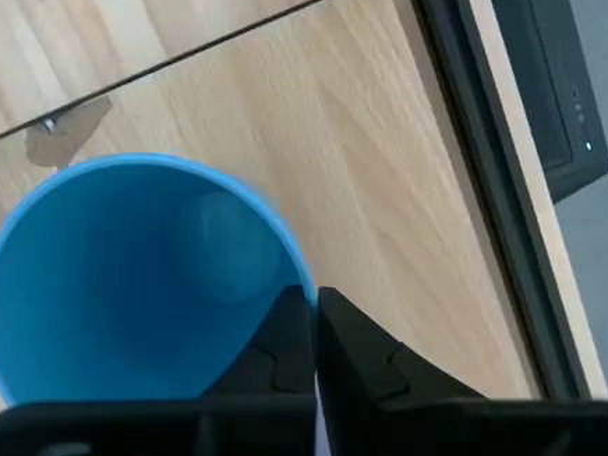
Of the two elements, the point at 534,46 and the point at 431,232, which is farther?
the point at 534,46

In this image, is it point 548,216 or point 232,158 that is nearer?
point 232,158

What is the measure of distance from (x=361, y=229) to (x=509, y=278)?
105mm

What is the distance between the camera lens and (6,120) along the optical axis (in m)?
0.233

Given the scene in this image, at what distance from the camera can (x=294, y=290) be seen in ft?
0.334

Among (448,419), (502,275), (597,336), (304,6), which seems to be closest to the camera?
(448,419)

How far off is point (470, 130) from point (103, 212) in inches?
7.42

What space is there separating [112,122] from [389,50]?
5.05 inches

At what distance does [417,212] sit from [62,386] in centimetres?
16.4

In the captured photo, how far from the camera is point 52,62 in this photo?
9.11 inches

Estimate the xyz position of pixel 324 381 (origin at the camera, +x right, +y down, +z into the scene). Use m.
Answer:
(0.004, 0.030, 0.090)

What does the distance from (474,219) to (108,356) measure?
0.203m

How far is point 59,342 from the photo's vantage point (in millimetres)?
115

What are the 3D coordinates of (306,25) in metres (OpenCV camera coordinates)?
(0.001, -0.090, 0.201)

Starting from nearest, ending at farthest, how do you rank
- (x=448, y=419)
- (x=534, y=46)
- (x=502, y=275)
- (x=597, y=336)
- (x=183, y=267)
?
(x=448, y=419)
(x=183, y=267)
(x=502, y=275)
(x=534, y=46)
(x=597, y=336)

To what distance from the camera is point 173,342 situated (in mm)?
155

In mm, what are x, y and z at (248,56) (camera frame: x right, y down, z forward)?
(-25, -76, 200)

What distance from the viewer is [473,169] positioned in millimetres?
244

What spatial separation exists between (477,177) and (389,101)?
0.237ft

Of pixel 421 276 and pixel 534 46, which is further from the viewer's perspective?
pixel 534 46

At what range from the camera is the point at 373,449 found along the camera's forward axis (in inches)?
2.57

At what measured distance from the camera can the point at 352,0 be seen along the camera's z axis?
7.94 inches

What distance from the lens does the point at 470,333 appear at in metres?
0.229
